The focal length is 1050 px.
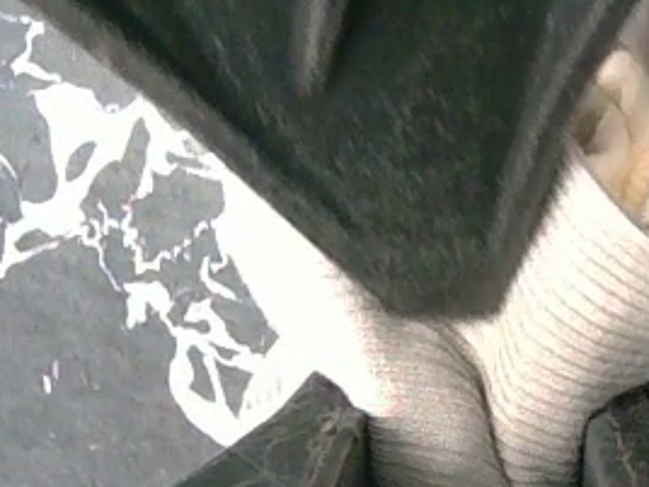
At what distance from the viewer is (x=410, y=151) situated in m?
0.09

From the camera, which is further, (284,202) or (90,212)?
(90,212)

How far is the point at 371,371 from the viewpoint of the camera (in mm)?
117

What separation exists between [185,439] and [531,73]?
0.411ft

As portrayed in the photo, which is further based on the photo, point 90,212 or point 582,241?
point 90,212

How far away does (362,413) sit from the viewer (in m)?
0.12

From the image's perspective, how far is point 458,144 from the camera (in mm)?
92

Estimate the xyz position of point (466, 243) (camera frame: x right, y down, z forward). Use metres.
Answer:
(0.014, 0.000, 0.101)

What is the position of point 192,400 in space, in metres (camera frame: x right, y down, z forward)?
(-0.023, 0.028, 0.194)

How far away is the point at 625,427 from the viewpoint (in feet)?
0.34

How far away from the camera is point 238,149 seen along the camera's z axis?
9.0 cm

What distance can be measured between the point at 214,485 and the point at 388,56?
0.04 m

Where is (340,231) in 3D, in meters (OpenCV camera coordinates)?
(0.002, -0.001, 0.098)

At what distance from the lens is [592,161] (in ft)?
0.37

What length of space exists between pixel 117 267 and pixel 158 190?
0.056ft

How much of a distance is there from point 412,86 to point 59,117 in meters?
0.13

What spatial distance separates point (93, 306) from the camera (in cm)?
20.3

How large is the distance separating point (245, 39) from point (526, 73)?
0.02m

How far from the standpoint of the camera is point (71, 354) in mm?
206

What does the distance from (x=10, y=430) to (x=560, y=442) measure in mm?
131
